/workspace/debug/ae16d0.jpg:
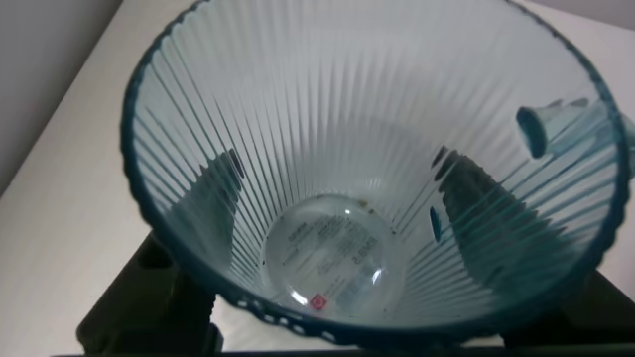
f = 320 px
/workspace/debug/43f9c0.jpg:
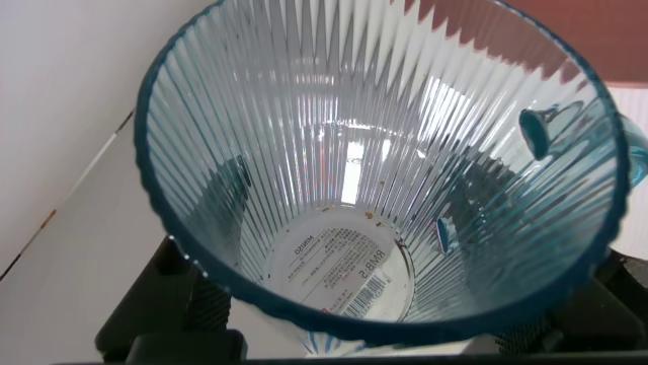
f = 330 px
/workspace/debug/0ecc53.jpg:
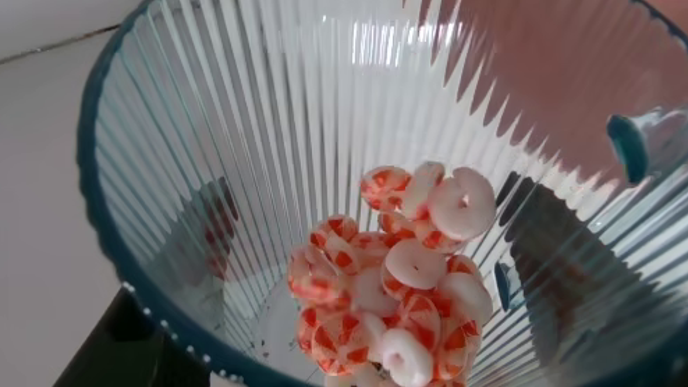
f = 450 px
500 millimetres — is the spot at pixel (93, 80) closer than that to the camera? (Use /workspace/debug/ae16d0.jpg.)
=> yes
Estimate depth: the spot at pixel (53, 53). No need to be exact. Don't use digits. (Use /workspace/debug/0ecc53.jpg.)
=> four hundred twelve millimetres
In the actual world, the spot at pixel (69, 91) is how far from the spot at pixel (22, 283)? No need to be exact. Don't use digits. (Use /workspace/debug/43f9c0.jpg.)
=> two hundred twenty-five millimetres
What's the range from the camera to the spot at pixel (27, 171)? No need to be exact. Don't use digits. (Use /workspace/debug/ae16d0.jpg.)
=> one hundred seventy-two millimetres
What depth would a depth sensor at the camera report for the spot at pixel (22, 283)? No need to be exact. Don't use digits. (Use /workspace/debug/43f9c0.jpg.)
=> three hundred seventy-one millimetres
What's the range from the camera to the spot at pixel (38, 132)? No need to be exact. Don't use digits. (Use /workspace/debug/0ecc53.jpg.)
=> three hundred seventy-nine millimetres
